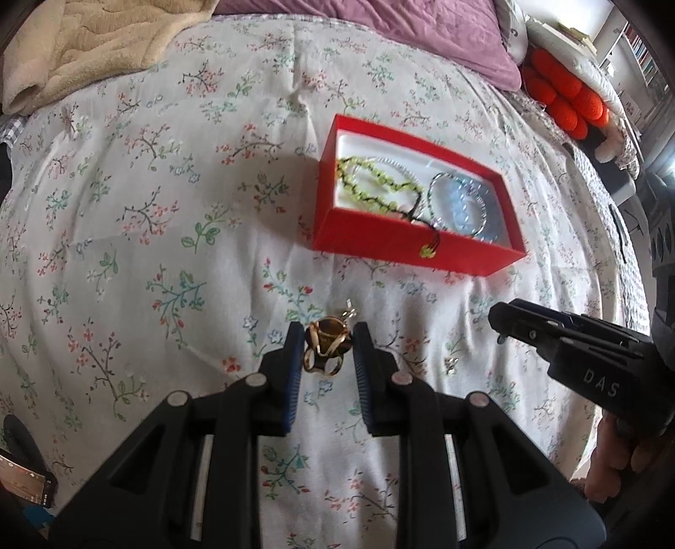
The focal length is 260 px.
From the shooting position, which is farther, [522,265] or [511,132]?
[511,132]

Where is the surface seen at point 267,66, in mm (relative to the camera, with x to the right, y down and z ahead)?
(-71, -238, 240)

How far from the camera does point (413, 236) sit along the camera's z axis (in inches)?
6.45

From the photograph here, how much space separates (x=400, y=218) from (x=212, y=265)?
13.1 cm

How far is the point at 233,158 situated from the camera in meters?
0.20

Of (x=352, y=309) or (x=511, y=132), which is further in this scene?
(x=511, y=132)

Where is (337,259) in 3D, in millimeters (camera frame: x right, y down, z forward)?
(8, -4, 193)

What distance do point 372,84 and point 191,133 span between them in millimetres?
229

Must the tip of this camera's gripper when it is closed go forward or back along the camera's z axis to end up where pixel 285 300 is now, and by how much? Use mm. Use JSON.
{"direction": "forward", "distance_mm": 38}

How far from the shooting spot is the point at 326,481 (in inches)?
4.88

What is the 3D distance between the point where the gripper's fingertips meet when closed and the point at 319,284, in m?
0.06

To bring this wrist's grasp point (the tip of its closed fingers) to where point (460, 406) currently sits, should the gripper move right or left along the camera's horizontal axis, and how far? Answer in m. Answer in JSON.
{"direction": "right", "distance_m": 0.044}

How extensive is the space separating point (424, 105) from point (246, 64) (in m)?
0.24

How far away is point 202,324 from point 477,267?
223 millimetres

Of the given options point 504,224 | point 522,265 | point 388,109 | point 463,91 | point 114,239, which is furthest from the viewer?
point 463,91

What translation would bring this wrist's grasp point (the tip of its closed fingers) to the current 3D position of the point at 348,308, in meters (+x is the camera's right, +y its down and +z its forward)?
(0.015, -0.005, 0.050)

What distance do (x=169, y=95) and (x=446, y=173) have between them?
32.3 centimetres

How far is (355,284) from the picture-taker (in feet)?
0.61

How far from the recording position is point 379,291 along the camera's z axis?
189 millimetres

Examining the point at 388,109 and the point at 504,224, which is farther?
the point at 388,109

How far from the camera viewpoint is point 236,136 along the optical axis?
0.21 meters

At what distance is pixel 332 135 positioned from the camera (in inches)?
6.92

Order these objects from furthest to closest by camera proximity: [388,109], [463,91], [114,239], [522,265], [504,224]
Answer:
[463,91] > [388,109] > [522,265] > [504,224] > [114,239]

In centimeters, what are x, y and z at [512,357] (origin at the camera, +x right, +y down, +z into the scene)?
(17.9, 8.9, 19.1)

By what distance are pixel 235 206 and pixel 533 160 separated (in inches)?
19.94

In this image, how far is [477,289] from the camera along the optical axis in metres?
0.21

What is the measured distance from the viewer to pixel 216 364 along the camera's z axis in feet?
0.47
